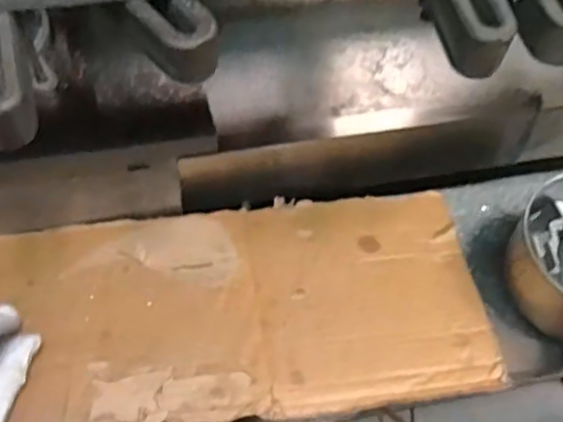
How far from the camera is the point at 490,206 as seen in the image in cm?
60.6

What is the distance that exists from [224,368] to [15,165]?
0.24 meters

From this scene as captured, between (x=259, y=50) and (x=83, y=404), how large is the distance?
1.251ft

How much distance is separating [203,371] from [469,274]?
258 millimetres

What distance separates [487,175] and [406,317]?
244mm

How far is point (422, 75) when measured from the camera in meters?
0.63

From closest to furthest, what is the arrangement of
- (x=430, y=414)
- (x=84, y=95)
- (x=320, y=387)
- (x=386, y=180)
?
1. (x=320, y=387)
2. (x=84, y=95)
3. (x=386, y=180)
4. (x=430, y=414)

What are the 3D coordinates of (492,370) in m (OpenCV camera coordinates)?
(0.177, 0.136, 0.485)

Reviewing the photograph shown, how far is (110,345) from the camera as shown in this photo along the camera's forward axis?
1.573 ft

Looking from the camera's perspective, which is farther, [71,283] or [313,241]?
[313,241]

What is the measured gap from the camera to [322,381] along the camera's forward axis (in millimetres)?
471

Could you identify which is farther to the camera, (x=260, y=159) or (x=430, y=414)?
(x=430, y=414)

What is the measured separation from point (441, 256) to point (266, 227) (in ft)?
0.54

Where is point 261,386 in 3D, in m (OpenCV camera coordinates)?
(-0.016, 0.145, 0.465)

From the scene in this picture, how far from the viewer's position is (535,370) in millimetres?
498

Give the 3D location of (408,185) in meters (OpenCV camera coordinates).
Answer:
(0.143, -0.023, 0.688)

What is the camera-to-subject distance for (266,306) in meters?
0.51

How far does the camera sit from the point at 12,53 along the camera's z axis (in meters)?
0.30

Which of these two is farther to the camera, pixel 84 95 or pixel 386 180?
pixel 386 180

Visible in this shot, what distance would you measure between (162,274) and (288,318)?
4.77 inches

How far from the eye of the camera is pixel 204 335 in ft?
1.61

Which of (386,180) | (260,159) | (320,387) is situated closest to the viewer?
(320,387)

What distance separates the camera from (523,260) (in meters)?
0.50
